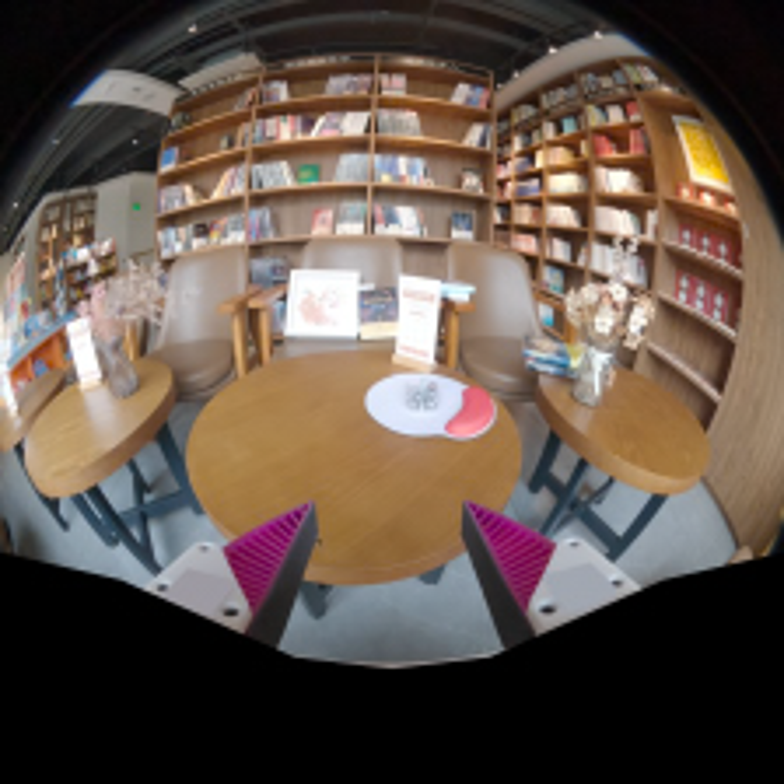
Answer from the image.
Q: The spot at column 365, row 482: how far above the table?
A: 0.0 inches
